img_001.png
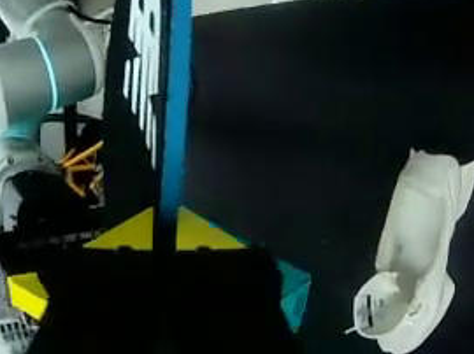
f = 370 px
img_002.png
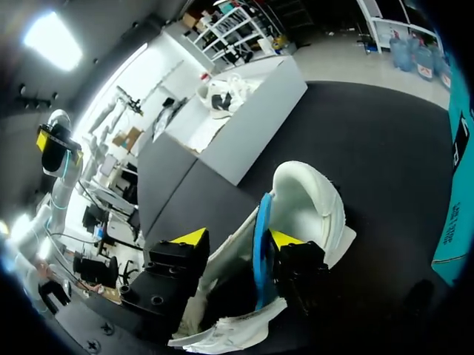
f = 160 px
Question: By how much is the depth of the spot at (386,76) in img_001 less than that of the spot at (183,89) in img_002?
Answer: 339.4 cm

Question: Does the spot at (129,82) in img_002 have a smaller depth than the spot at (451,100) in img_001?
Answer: no

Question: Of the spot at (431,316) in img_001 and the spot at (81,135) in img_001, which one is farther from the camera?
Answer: the spot at (81,135) in img_001

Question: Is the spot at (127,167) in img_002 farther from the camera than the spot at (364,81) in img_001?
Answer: yes

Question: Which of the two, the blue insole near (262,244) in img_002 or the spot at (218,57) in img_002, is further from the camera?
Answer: the spot at (218,57) in img_002

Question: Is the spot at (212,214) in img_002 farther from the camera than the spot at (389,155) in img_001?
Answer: no

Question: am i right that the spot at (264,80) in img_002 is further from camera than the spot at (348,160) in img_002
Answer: yes

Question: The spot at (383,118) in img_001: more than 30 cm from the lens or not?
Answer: yes

